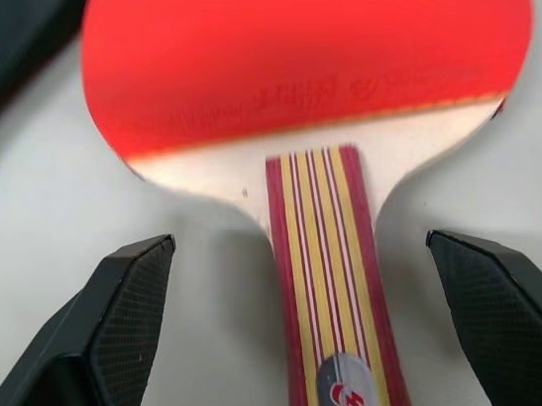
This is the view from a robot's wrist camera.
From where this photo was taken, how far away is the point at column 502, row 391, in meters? Looks like 0.07 meters.
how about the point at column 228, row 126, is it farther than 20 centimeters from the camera No
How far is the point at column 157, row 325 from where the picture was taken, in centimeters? Roughly 9 centimeters.
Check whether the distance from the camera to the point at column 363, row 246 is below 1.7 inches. No
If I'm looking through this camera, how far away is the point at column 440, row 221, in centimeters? Roughly 12 centimeters.
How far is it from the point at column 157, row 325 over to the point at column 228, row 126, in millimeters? Around 57 millimeters, point to point.
